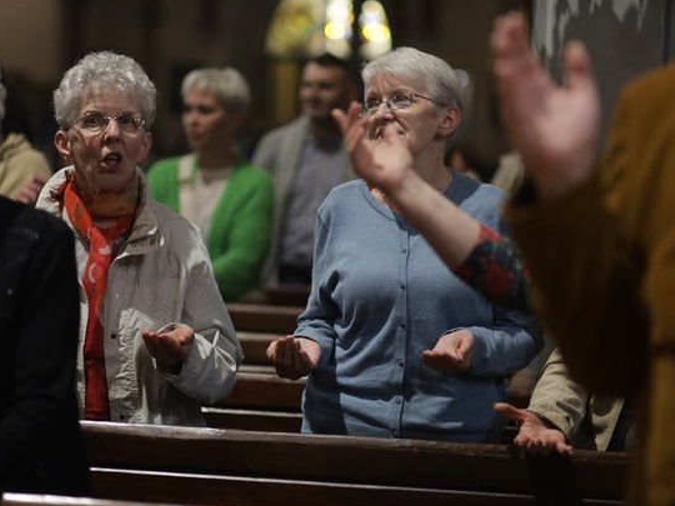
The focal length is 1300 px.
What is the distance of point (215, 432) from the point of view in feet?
10.8

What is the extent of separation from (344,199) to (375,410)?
603 millimetres

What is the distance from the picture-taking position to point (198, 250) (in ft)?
11.8

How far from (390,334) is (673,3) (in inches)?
64.1

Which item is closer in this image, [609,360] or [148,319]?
[609,360]

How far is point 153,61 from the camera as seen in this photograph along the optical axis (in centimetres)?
1839

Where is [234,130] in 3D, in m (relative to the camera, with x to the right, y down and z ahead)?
(-0.50, -0.59, 6.32)

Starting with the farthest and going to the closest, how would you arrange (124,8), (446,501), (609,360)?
(124,8) > (446,501) > (609,360)

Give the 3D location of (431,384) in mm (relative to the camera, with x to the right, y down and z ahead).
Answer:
(253, 352, 3501)

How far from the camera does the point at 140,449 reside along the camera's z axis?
3.29m

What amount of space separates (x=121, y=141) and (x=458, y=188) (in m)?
0.93

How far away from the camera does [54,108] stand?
3744mm

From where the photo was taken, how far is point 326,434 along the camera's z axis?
354 centimetres

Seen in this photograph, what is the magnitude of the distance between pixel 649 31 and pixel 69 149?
6.70ft

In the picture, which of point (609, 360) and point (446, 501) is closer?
point (609, 360)

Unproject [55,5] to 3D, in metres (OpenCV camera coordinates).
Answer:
(-3.90, -3.43, 18.00)

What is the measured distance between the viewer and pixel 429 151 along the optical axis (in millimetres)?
3619

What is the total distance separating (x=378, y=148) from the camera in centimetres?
238

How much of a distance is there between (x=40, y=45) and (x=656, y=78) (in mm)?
16766

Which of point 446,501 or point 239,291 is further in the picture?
point 239,291

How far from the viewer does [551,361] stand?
3.60 metres

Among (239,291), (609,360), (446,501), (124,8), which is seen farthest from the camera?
(124,8)

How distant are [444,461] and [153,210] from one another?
1.08m
